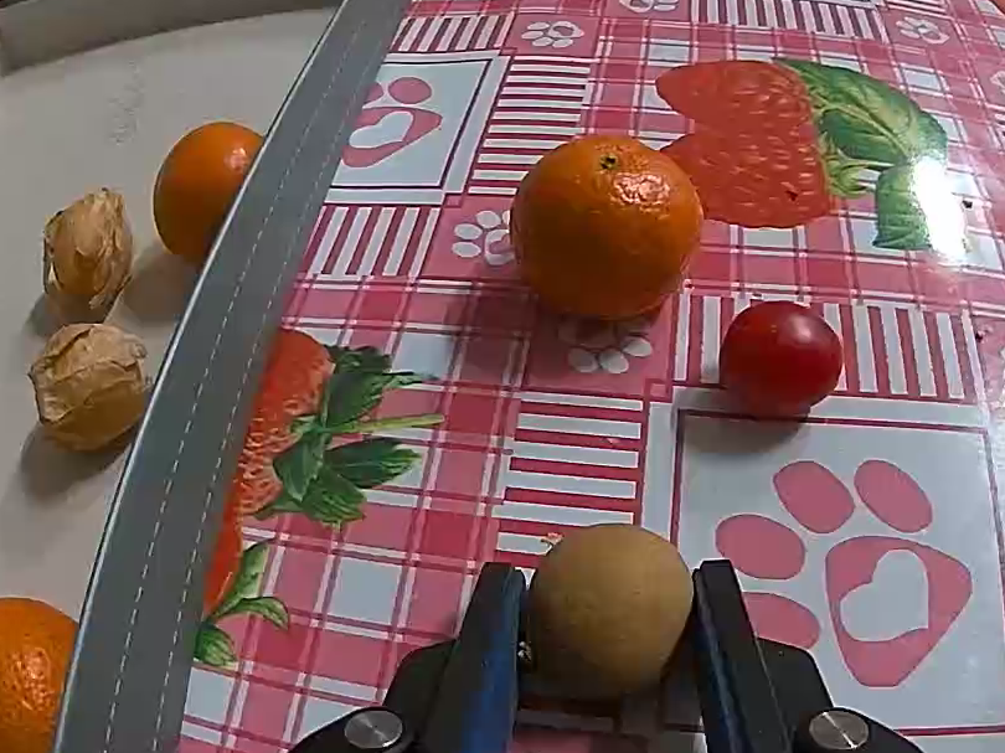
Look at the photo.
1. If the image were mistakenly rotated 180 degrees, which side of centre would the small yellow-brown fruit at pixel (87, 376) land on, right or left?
right
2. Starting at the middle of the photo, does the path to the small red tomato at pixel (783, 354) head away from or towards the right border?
towards
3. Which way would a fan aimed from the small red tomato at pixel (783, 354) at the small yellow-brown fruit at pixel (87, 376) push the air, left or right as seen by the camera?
left
